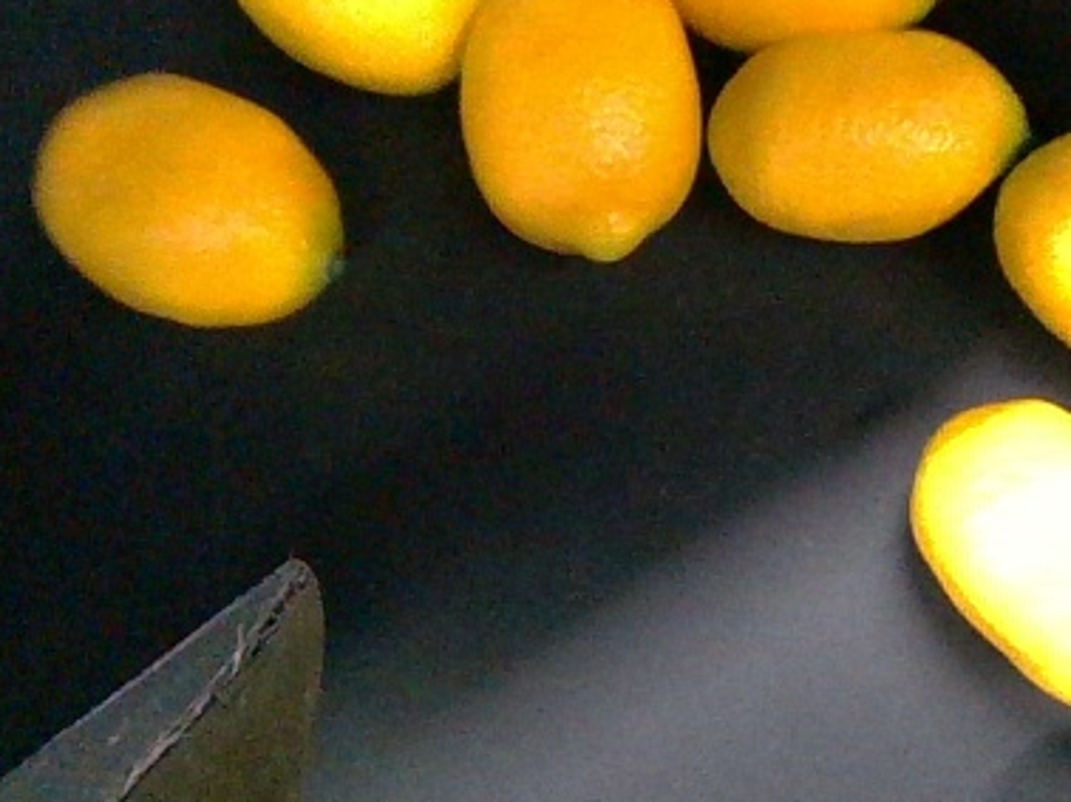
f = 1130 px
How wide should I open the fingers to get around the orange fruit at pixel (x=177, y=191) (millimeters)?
about 84 mm

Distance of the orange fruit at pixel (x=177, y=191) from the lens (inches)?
about 11.5 in

